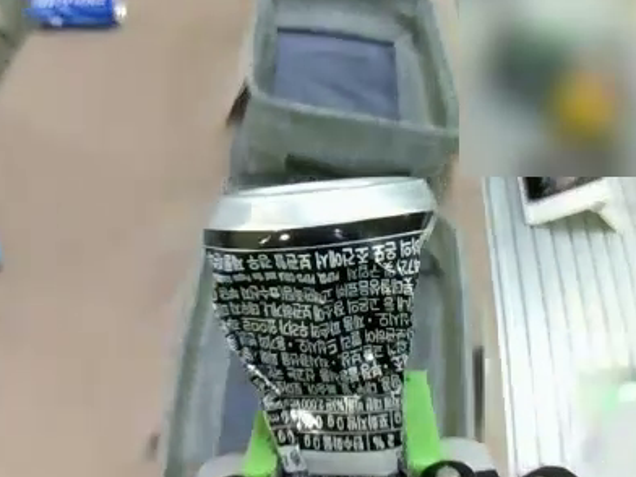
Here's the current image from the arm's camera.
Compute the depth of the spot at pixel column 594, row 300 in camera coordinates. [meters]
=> About 0.729 meters
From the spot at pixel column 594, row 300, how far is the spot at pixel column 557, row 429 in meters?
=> About 0.193 meters
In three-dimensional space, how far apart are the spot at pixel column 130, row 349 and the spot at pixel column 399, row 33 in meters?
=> About 0.521 meters
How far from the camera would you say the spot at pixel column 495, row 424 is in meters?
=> About 0.502 meters
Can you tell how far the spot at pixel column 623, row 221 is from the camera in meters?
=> About 0.798 meters
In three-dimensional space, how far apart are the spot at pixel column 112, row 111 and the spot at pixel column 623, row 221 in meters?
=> About 0.722 meters
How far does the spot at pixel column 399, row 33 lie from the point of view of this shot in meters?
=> About 0.743 meters
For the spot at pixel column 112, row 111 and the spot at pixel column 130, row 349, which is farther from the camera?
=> The spot at pixel column 112, row 111
